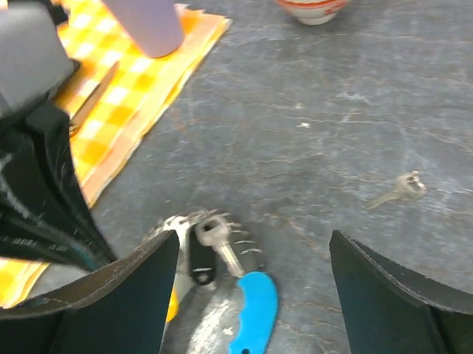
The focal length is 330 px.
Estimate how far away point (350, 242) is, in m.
0.13
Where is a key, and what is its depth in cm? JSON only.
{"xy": [410, 189], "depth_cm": 28.2}
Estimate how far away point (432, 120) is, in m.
0.31
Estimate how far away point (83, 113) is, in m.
0.40
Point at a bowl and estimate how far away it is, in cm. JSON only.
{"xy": [314, 4], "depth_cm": 33.8}
